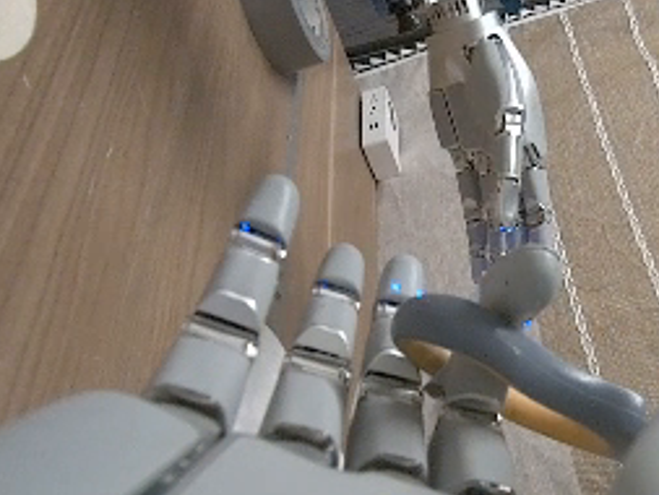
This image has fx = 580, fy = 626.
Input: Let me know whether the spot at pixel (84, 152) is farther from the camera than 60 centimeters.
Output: No
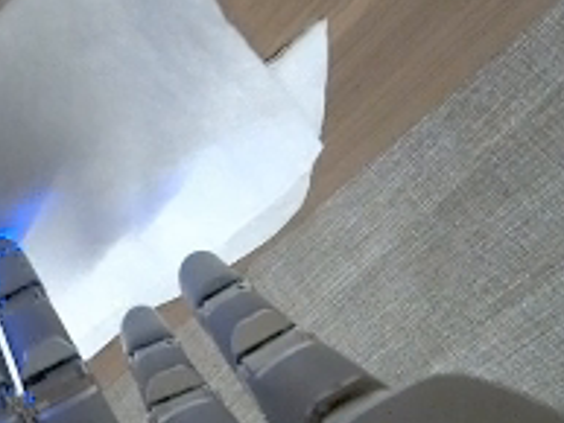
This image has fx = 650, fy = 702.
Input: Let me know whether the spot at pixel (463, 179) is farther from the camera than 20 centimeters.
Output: Yes
